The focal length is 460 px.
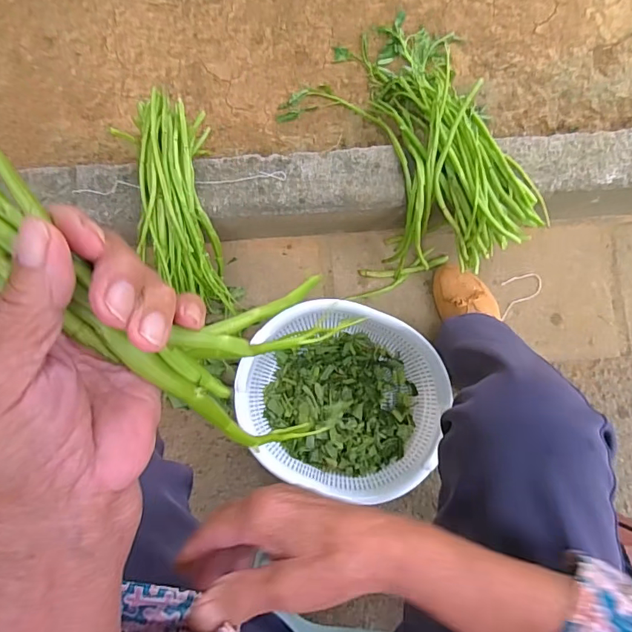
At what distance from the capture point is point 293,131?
0.786 m

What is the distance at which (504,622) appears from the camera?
0.241 meters

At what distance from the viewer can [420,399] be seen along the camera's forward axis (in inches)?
30.27

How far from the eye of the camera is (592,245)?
824mm

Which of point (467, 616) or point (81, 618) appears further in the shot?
point (467, 616)

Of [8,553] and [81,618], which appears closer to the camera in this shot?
[8,553]

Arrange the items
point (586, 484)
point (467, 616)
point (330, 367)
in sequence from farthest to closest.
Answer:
point (330, 367) → point (586, 484) → point (467, 616)

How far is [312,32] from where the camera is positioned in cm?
81.2

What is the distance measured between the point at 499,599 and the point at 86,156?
33.34 inches

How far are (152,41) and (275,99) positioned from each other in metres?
0.254

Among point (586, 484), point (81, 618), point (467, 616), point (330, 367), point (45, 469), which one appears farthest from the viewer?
point (330, 367)

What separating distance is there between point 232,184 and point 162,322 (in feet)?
1.844

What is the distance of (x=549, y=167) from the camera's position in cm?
69.1

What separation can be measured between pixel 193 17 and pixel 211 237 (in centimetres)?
43.6

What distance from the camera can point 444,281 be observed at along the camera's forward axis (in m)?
0.782

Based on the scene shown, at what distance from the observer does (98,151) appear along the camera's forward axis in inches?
30.97

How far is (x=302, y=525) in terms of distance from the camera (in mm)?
258

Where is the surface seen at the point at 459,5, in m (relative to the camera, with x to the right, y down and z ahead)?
(0.256, -0.552, 0.814)

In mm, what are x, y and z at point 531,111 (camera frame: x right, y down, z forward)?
(368, -349, 779)

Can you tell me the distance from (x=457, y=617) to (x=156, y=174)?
1.993ft

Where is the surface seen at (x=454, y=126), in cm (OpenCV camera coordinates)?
(19.7, -26.9, 64.8)

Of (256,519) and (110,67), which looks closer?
(256,519)

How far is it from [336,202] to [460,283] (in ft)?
0.840
